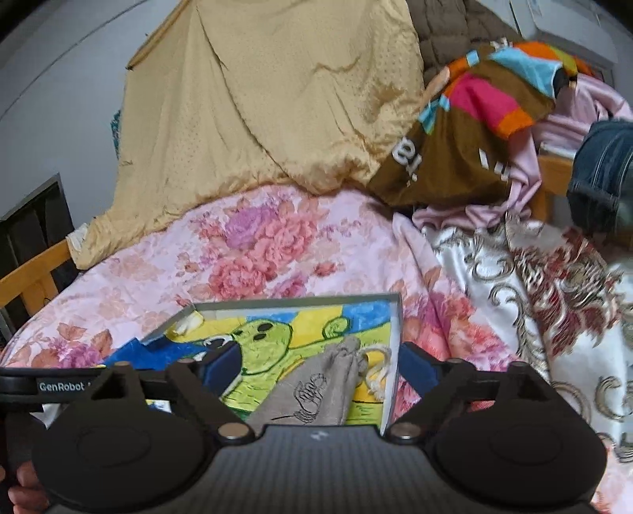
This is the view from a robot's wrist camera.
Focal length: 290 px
Next: the spot at pixel x=419, y=105 or the spot at pixel x=210, y=52, which is closer to the camera? Answer in a sentence.
Answer: Of the spot at pixel x=419, y=105 and the spot at pixel x=210, y=52, the camera is closer to the spot at pixel x=419, y=105.
camera to the spot at pixel x=390, y=104 distance pls
Answer in a sentence.
Answer: In camera coordinates, the spot at pixel x=390, y=104 has a depth of 643 mm.
is the spot at pixel x=234, y=243 closer than 860 mm to the camera
Answer: Yes.
distance from camera to the spot at pixel x=485, y=368? Answer in a sentence.
Answer: The estimated depth of the spot at pixel x=485, y=368 from the camera is 223 mm.
Let me check the distance from the spot at pixel x=210, y=52 to the spot at pixel x=390, y=104. Answer in a sentence.
Answer: Taking depth into account, the spot at pixel x=210, y=52 and the spot at pixel x=390, y=104 are 750 mm apart.
